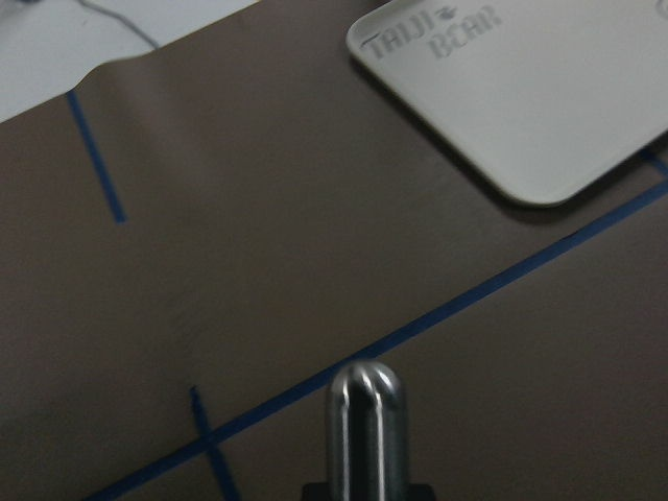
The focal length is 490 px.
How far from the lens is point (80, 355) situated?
364 mm

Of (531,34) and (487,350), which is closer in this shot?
(487,350)

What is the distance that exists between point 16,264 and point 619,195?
0.49m

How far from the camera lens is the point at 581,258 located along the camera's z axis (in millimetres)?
347

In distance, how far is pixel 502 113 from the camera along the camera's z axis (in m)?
0.41

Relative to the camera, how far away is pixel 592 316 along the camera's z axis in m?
0.33

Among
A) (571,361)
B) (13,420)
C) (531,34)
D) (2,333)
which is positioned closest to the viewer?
(571,361)

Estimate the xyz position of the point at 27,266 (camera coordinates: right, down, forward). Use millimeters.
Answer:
(-257, 11, 405)

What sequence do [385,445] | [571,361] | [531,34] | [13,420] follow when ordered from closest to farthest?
1. [385,445]
2. [571,361]
3. [13,420]
4. [531,34]

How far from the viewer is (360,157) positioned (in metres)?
0.41

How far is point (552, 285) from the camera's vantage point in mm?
342

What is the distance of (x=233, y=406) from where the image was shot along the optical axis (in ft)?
1.09

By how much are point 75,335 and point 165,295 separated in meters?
0.07

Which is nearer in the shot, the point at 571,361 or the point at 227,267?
the point at 571,361

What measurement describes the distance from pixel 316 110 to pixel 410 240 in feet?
0.51

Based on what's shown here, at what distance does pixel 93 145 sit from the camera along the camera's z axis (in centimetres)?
45.4

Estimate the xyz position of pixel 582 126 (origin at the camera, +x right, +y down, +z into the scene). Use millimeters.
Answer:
(201, -102, 391)

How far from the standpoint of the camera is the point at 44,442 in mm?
340

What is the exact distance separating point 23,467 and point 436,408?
28.6cm

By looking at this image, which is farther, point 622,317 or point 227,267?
point 227,267

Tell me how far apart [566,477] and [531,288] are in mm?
121

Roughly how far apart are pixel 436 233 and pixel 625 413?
17.0 centimetres

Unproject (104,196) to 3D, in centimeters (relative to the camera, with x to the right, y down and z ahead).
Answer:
(-20.1, -5.0, 42.6)
